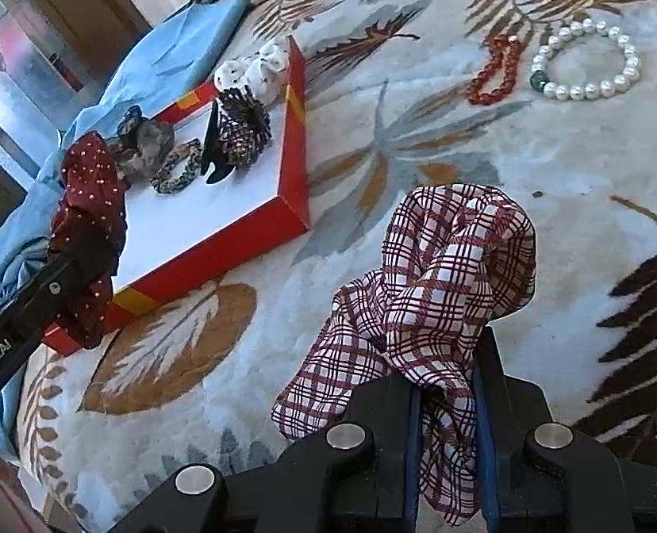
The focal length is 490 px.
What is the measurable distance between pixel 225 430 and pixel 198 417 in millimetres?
23

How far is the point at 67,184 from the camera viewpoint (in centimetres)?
21.4

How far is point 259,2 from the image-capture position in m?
0.646

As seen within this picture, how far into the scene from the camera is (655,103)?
200mm

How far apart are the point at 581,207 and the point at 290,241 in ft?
0.552

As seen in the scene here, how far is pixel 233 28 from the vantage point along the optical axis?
0.631m

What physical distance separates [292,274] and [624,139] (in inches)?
7.55

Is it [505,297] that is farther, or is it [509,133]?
[509,133]

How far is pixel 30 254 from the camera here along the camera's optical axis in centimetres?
47.5

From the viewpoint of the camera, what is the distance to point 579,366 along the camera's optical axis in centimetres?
15.6

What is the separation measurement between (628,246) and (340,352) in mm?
129

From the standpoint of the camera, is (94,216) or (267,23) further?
(267,23)

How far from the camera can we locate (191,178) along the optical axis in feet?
1.329

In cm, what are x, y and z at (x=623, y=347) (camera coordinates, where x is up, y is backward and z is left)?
(-3.2, -15.0, -10.3)

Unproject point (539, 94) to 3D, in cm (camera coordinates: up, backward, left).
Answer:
(10.0, -25.3, -12.1)

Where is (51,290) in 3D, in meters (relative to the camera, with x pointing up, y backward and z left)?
(-0.013, -0.190, 0.123)

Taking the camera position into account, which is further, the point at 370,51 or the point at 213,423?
the point at 370,51

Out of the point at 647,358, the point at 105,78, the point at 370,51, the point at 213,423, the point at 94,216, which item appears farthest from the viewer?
the point at 105,78

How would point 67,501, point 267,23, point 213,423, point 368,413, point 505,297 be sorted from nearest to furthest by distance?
point 368,413, point 505,297, point 213,423, point 67,501, point 267,23

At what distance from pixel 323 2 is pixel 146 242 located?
1.251 feet

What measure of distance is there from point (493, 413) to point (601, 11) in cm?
29.4

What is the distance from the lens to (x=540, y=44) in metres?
0.276

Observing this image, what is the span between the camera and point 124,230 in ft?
0.707
